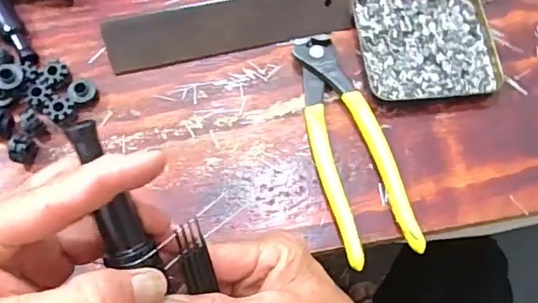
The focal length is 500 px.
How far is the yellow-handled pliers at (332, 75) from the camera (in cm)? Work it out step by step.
Edge pixels: (292, 52), (363, 253)
True span across the line of sight ≈ 14.4 cm
Span in pixels = √((363 - 292)² + (253 - 52)²) = 213 px
Distance = focal length · true span / span in pixels = 500 · 14.4 / 213 = 33.8 cm
